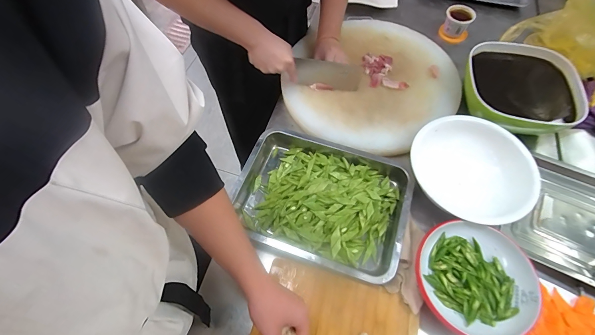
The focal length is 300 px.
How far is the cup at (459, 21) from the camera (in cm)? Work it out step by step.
Edges: (465, 5), (448, 42)
Real span ≈ 12.1 cm
Span in the image = √((465 − 448)² + (42 − 5)²) = 41 px
Depth = focal length × real span / span in the image = 300 × 12.1 / 41 = 88.5 cm
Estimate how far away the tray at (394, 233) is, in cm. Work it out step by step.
Edges: (237, 178), (405, 230)
Real span ≈ 37.2 cm
Span in the image = √((405 − 237)² + (230 − 178)²) = 176 px
Depth = focal length × real span / span in the image = 300 × 37.2 / 176 = 63.4 cm
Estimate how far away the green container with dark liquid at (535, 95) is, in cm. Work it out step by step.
Edges: (463, 91), (585, 91)
Real span ≈ 30.4 cm
Span in the image = 585 − 463 = 122 px
Depth = focal length × real span / span in the image = 300 × 30.4 / 122 = 74.8 cm
